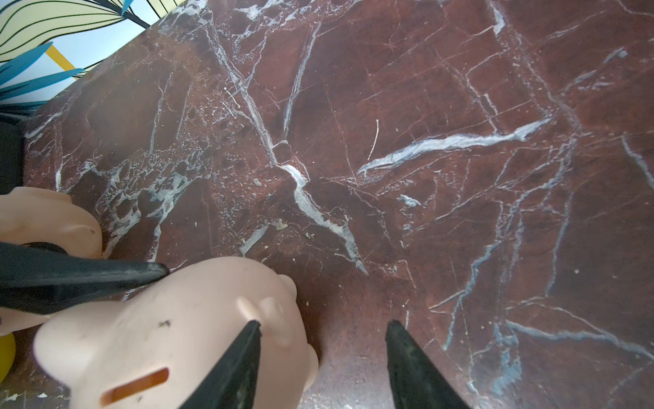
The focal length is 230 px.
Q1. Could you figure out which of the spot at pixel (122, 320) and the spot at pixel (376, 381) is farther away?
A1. the spot at pixel (376, 381)

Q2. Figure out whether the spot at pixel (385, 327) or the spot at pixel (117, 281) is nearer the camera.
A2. the spot at pixel (117, 281)

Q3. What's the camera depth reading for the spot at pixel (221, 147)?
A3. 24.1 cm

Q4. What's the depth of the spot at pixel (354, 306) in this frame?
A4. 16.7 cm

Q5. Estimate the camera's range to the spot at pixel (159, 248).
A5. 23.7 cm

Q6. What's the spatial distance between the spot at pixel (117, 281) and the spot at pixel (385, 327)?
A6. 16.4 cm

